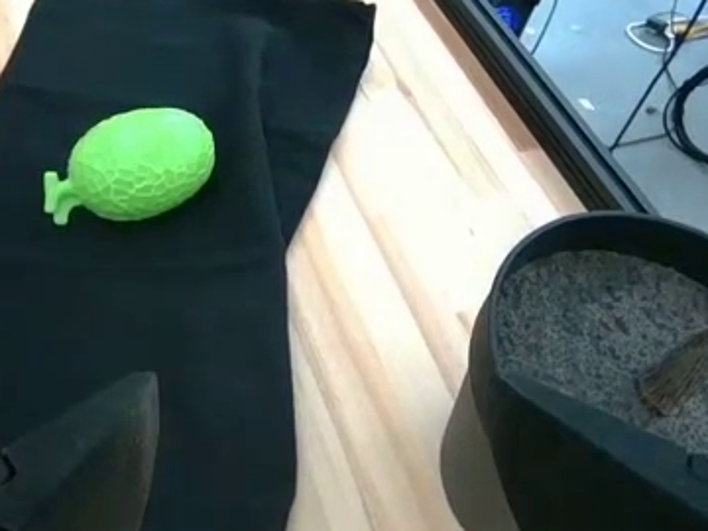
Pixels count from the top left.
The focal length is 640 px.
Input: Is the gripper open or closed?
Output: The gripper is open, with its fingers wide apart.
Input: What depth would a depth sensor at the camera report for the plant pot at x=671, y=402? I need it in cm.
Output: 19.9 centimetres
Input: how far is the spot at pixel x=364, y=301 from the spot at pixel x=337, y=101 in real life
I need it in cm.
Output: 14.0 centimetres
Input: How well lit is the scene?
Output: Brightly lit
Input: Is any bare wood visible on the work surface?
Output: Yes, it is
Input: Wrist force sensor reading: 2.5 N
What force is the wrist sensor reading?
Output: 2.5 N
